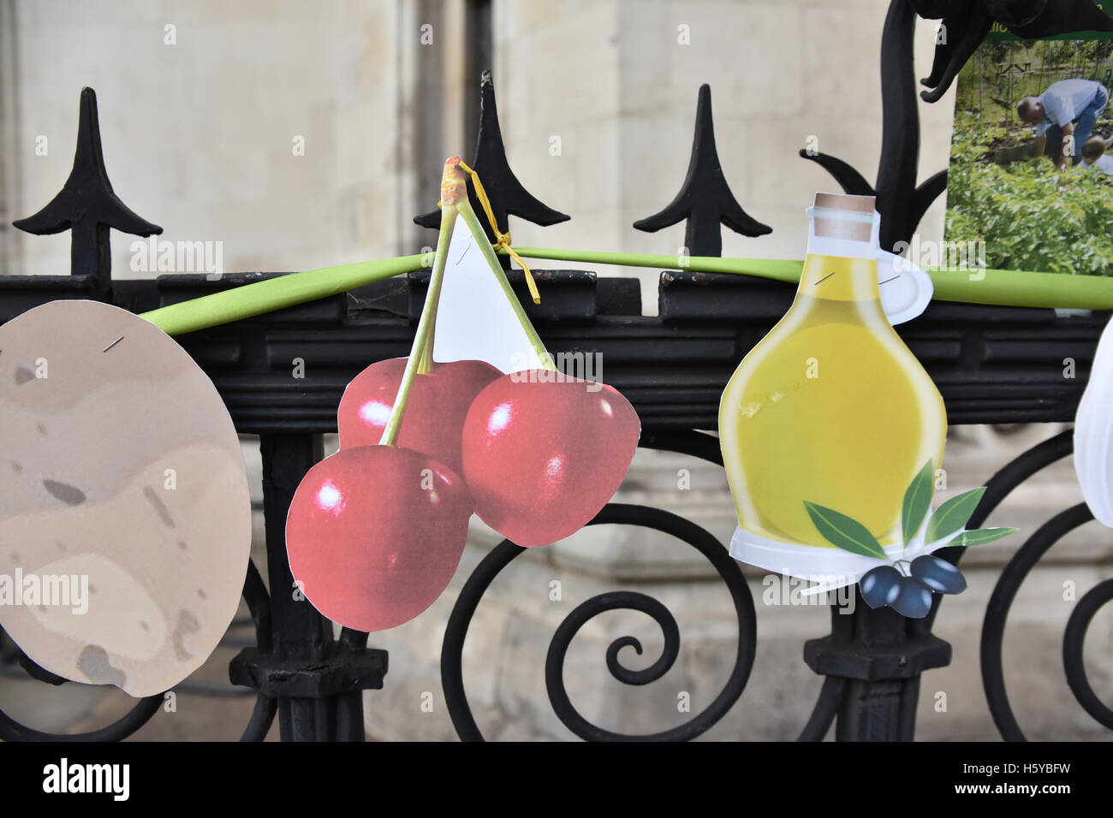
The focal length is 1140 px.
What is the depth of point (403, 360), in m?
0.781
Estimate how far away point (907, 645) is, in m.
0.848
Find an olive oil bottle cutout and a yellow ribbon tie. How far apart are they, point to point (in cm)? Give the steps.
Olive oil bottle cutout: at (826, 407), depth ≈ 78.0 cm
Yellow ribbon tie: at (502, 236), depth ≈ 79.3 cm
Offset across the image ≈ 25.3 cm
Depth offset = 79.3 - 78.0 = 1.3 cm
Total distance = sqrt(offset across the image^2 + depth offset^2) = sqrt(25.3^2 + 1.3^2) = 25.3 cm
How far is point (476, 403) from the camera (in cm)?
75.3
